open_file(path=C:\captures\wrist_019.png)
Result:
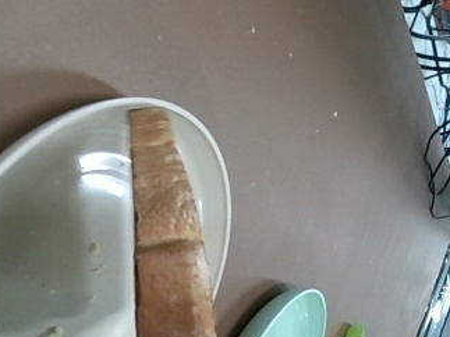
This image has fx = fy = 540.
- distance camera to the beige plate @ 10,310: 225 millimeters
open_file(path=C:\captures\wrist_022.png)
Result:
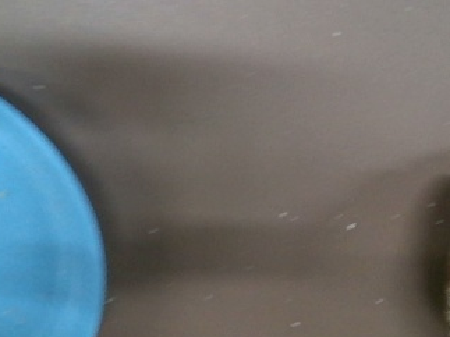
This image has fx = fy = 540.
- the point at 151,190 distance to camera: 263 millimeters
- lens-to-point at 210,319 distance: 290 millimeters
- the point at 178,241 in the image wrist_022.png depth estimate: 274 millimeters
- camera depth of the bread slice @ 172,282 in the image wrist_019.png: 124 millimeters
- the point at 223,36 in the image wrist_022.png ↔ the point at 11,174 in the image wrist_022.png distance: 115 millimeters
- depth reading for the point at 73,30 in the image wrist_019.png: 220 millimeters
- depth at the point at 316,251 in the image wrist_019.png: 551 millimeters
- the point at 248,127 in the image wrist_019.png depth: 363 millimeters
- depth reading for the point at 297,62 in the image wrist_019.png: 397 millimeters
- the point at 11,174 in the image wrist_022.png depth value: 238 millimeters
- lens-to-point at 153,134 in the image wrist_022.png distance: 256 millimeters
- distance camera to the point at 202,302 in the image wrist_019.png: 123 millimeters
